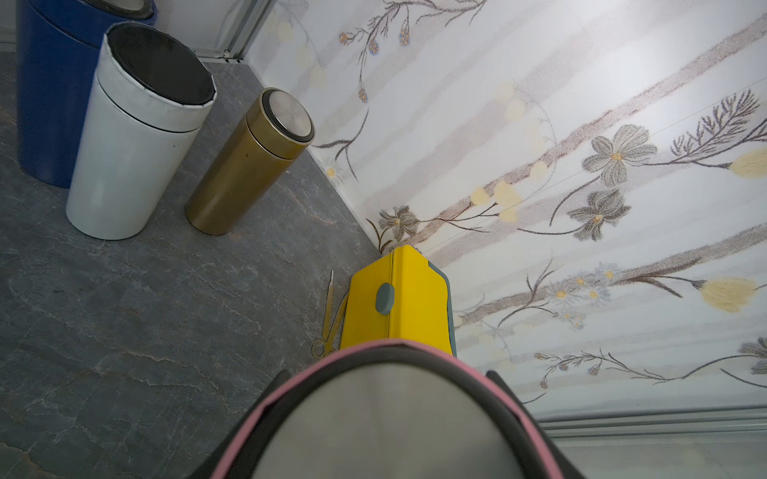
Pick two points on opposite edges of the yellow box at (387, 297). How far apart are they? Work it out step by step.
Actual size ≈ 18.8 cm
Endpoints: (348, 295), (450, 301)
Size in pixels = √((450 − 348)² + (301 − 295)²) = 102 px
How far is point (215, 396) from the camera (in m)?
0.307
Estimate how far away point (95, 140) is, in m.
0.198
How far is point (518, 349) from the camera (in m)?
0.687
